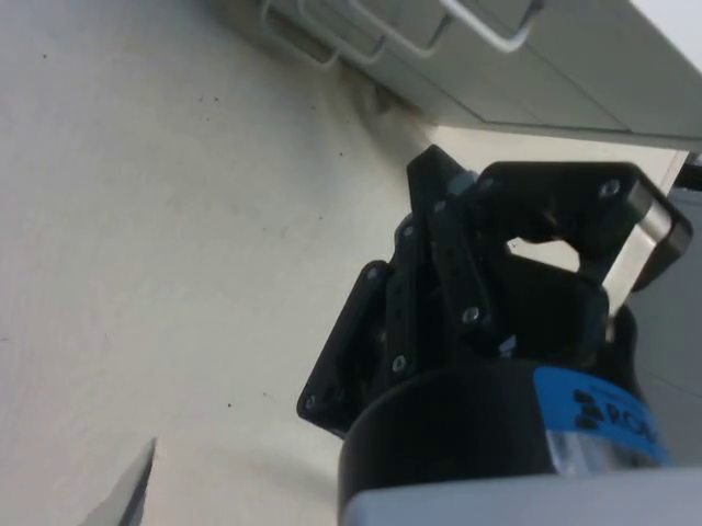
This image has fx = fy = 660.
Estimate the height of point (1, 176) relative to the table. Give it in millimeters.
0 millimeters
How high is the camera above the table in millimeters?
566 millimeters
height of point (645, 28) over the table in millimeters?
337 millimeters
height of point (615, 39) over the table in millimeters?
316 millimeters
